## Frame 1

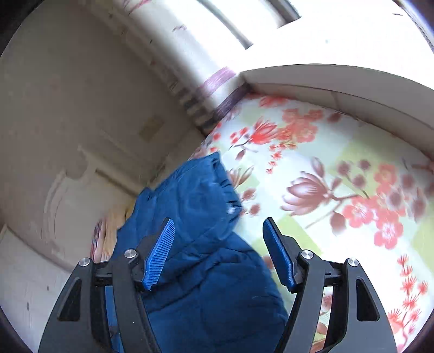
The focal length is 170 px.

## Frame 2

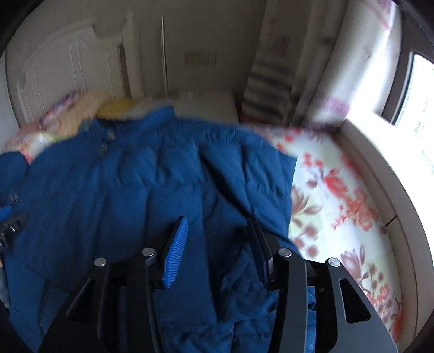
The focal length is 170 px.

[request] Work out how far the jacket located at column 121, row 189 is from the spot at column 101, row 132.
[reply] 18.8 cm
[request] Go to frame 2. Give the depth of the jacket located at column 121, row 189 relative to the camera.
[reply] 14.9 cm
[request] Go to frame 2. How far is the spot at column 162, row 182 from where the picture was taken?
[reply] 15.9 cm
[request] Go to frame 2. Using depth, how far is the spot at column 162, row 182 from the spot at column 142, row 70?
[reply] 93.9 cm
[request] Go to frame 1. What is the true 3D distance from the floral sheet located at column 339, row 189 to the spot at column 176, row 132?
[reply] 101.4 cm
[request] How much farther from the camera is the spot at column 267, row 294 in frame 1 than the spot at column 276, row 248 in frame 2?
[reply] 2.7 cm
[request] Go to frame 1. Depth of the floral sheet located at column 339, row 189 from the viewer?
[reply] 12.8 cm
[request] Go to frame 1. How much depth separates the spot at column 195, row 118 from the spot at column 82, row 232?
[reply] 36.5 cm
